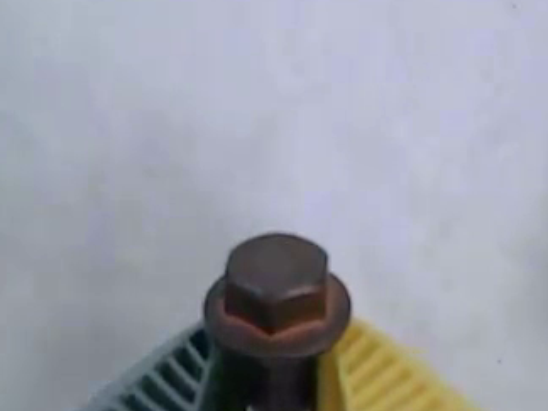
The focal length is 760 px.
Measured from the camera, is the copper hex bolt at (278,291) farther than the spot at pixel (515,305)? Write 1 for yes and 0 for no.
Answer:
0
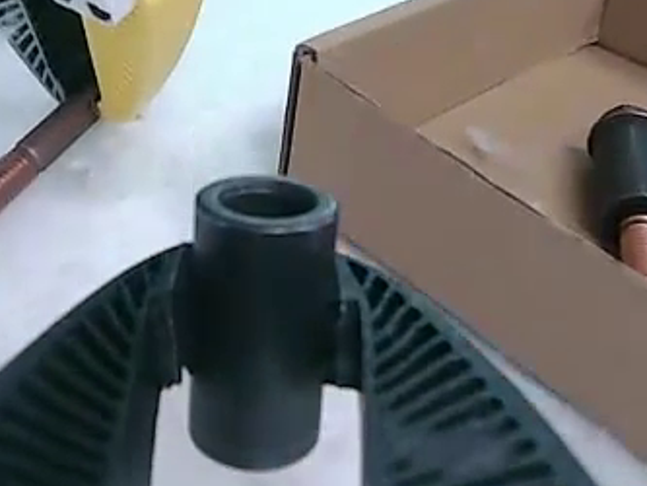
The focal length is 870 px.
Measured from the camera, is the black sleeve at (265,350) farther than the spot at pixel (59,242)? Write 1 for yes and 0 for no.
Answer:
0
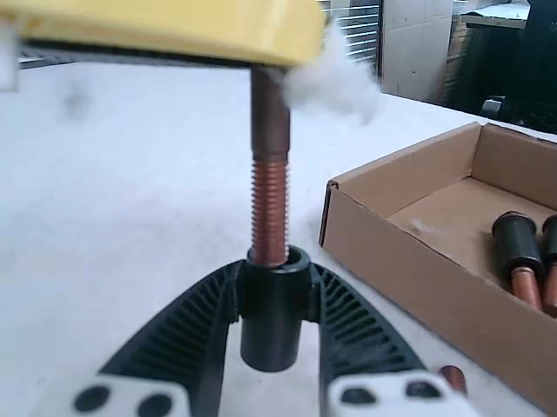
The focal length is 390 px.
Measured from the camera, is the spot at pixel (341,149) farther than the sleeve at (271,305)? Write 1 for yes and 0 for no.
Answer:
1
